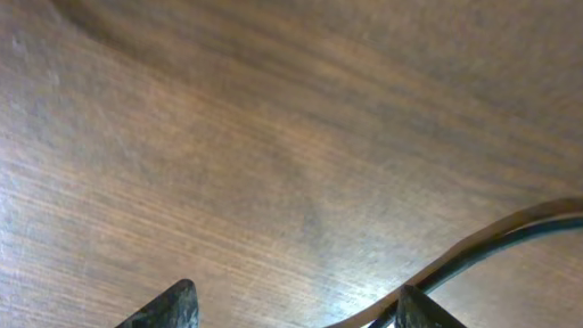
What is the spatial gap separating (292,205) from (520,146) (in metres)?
0.102

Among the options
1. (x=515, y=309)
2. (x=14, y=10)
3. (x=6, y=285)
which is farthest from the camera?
(x=515, y=309)

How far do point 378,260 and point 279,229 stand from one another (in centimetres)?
4.6

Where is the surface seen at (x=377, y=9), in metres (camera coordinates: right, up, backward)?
(0.032, 0.057, -0.137)

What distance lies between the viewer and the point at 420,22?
0.140m

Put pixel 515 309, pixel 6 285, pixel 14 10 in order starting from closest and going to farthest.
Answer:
pixel 14 10 < pixel 6 285 < pixel 515 309

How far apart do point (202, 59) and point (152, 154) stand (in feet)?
0.130

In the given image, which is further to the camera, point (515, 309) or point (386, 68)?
point (515, 309)

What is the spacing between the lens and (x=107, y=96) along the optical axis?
0.134m

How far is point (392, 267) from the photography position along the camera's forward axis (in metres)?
0.162

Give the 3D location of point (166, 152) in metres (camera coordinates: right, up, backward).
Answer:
(-0.047, 0.004, -0.140)

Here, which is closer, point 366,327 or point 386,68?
point 386,68

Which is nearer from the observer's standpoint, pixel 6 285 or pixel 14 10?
pixel 14 10

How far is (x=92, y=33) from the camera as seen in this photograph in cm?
12.9

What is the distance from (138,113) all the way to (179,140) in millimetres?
17

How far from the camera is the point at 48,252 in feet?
0.472

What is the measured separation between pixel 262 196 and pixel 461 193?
8.6 cm

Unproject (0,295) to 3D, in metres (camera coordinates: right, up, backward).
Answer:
(-0.113, -0.051, -0.146)

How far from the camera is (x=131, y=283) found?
15.0 centimetres

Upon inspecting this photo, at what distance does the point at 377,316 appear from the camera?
166 millimetres

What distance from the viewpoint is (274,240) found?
0.153 metres

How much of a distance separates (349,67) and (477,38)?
5.3cm

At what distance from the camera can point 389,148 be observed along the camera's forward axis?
0.149m
